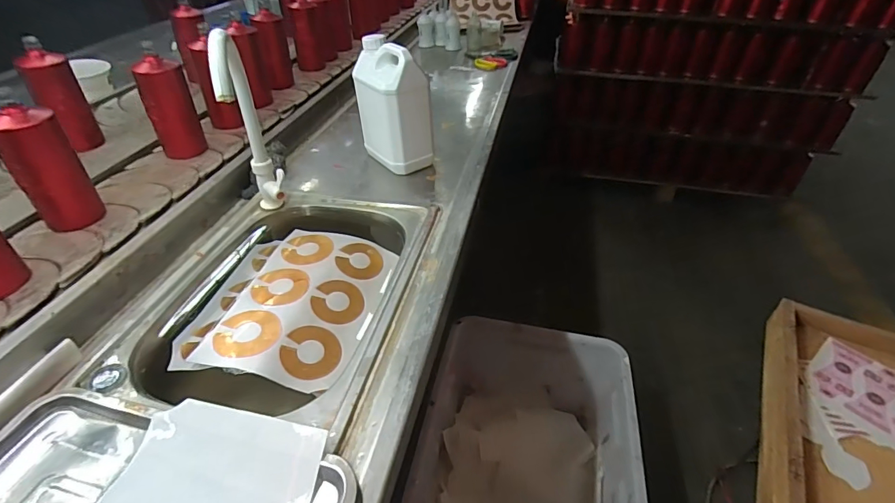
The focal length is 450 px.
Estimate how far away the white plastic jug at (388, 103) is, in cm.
87.6
